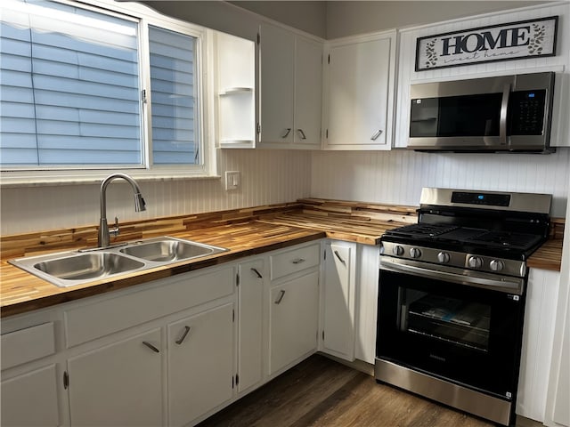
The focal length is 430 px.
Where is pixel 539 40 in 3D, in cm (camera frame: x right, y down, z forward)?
(131, -89, 223)

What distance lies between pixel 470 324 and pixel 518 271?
37cm

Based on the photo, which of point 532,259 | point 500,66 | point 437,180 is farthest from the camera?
point 437,180

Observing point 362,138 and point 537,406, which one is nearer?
point 537,406

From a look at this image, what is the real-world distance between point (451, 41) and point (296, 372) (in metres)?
2.16

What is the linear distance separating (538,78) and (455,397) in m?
1.65

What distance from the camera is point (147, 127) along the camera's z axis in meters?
2.35

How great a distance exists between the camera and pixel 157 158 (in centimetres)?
245

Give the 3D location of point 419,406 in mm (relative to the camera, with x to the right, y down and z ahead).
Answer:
(711, 1028, 2299)

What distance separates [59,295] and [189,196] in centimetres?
122

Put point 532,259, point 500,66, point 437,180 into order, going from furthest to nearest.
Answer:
point 437,180 → point 500,66 → point 532,259

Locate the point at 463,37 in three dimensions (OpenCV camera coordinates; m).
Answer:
(1.01, -1.00, 2.46)

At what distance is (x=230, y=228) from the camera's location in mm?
2664

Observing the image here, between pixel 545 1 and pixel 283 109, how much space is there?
149 cm

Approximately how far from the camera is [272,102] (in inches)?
103

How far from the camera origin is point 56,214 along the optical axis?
6.50ft

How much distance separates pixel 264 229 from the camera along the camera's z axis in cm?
262

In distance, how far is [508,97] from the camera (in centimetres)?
220

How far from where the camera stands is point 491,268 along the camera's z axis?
204cm

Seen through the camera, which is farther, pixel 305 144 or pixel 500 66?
pixel 305 144

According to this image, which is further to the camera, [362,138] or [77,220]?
[362,138]

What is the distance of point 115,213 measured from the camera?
2197 millimetres

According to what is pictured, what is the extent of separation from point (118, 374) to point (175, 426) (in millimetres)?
440
